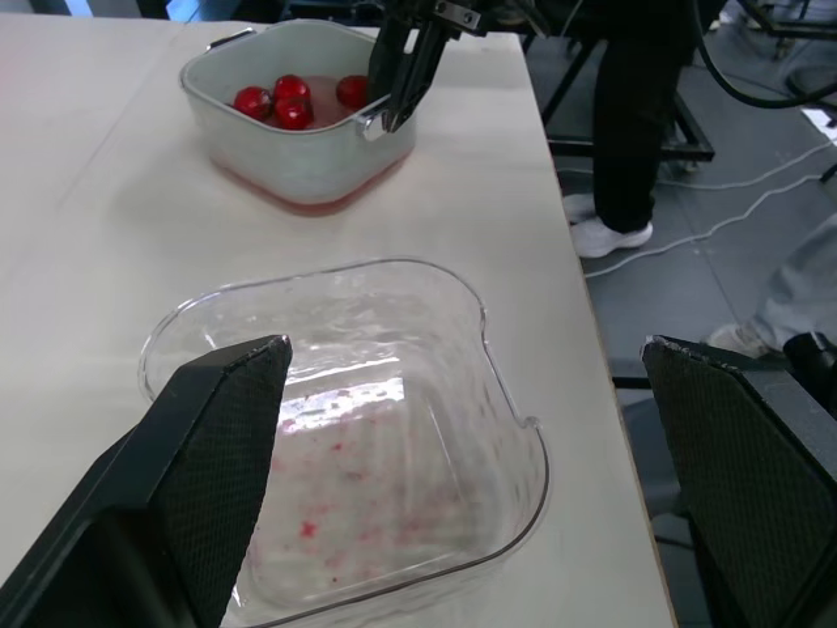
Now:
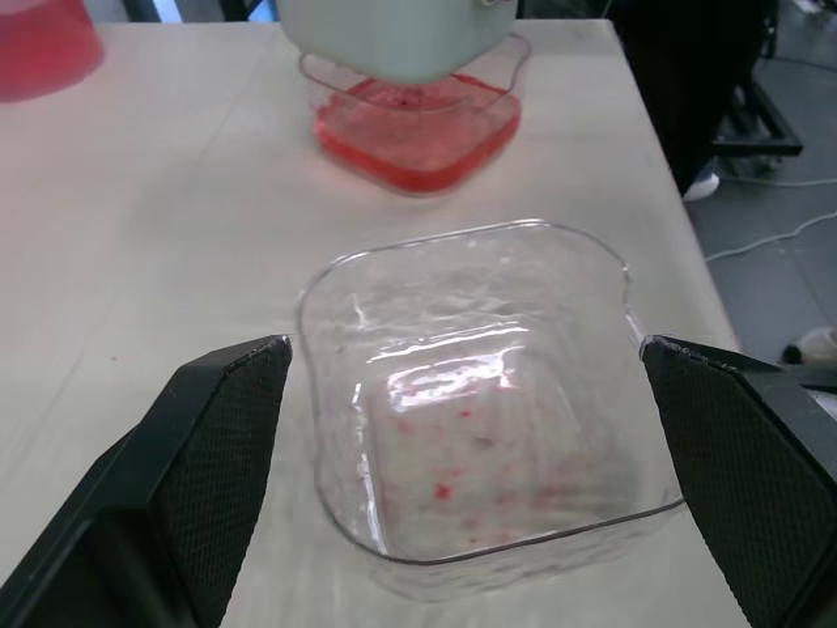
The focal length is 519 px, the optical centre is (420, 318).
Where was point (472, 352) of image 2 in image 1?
[351, 382]
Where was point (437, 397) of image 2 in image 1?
[311, 430]
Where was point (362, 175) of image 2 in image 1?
[255, 194]
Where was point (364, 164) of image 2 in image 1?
[256, 182]
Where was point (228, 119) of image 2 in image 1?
[117, 130]
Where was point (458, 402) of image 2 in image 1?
[331, 435]
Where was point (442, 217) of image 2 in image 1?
[333, 240]
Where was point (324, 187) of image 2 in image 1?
[214, 207]
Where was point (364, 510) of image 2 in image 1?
hidden
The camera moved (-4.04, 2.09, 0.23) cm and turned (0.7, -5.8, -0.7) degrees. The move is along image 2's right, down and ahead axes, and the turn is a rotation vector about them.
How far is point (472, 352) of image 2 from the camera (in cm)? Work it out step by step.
Same point in image 1: (351, 382)
Lens distortion: small
Corrected for the turn = (351, 382) rotated by (-0.7, 5.8, 0.7) degrees = (403, 387)
Shift in x = 403 − 472 = -69 px
Pixels from centre = 403 − 420 = -17 px
Depth = (focal length × move right − pixels from centre × move ahead) / shift = (519 × (-4.04) − (-17) × 0.23) / (-69) = (-2096.76 − (-3.91)) / (-69) = -2092.85 / (-69) = 30.3 cm
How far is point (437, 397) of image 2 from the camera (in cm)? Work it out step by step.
Same point in image 1: (311, 430)
Lens distortion: small
Corrected for the turn = (311, 430) rotated by (-0.7, 5.8, 0.7) degrees = (363, 434)
Shift in x = 363 − 437 = -74 px
Pixels from centre = 363 − 420 = -57 px
Depth = (focal length × move right − pixels from centre × move ahead) / shift = (519 × (-4.04) − (-57) × 0.23) / (-74) = (-2096.76 − (-13.11)) / (-74) = -2083.65 / (-74) = 28.2 cm
